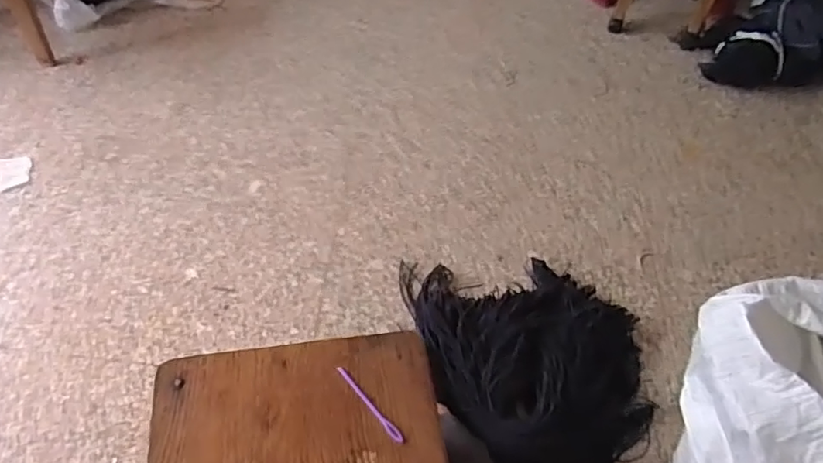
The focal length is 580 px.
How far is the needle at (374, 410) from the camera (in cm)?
48.6
